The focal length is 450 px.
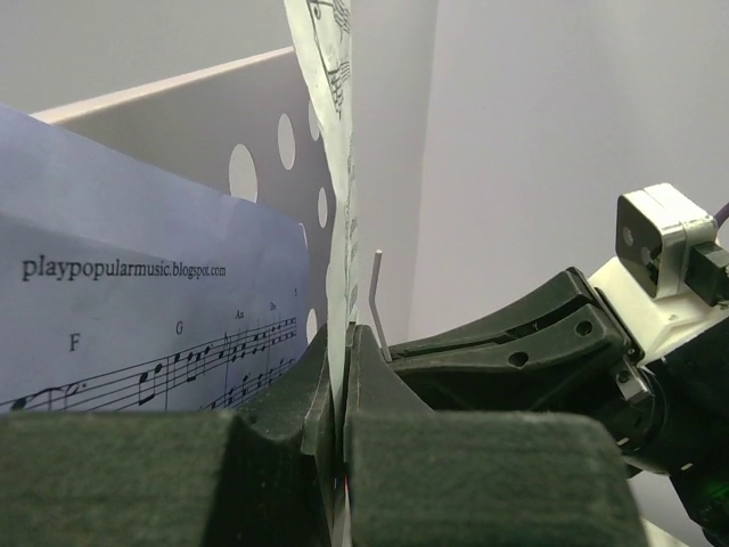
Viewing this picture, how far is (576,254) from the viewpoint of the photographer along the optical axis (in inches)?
29.10

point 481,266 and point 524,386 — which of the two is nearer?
point 524,386

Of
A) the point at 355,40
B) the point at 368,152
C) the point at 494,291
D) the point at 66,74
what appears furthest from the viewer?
the point at 494,291

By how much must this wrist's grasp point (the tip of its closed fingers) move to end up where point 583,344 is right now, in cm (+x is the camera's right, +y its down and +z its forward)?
(10.1, 1.0, 4.6)

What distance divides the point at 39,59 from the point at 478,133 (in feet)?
2.090

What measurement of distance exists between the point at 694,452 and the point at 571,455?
250 millimetres

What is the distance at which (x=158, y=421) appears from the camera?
34 mm

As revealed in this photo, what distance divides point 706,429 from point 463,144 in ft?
2.273

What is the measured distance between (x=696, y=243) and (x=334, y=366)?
174 millimetres

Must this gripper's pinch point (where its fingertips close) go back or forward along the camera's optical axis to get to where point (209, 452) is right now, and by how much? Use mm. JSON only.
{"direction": "back", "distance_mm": 117}

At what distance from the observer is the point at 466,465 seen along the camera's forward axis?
3.1 cm

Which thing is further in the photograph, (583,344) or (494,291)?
(494,291)

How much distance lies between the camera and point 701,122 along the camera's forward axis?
1.850ft

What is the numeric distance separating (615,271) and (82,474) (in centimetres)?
24.4

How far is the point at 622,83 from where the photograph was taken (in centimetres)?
61.3

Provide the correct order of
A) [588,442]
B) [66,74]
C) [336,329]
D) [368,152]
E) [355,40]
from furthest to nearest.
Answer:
[368,152], [355,40], [66,74], [336,329], [588,442]

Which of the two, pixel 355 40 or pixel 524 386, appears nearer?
pixel 524 386

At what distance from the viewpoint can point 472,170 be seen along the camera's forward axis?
833 millimetres

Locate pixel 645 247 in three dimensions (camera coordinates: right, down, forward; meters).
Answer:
(0.125, -0.014, 0.200)

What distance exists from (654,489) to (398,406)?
0.897 m

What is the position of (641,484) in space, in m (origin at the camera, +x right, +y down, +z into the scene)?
(0.477, 0.358, 0.769)

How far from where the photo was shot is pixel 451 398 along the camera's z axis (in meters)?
0.219

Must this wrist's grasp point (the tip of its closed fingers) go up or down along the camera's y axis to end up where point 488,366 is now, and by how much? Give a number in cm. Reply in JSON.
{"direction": "down", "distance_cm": 2.2}

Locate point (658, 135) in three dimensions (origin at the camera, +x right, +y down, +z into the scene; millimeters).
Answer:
(396, -196, 601)

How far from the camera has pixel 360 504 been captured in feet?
0.098

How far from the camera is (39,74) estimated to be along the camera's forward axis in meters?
0.429

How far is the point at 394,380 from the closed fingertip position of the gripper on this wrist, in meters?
0.056
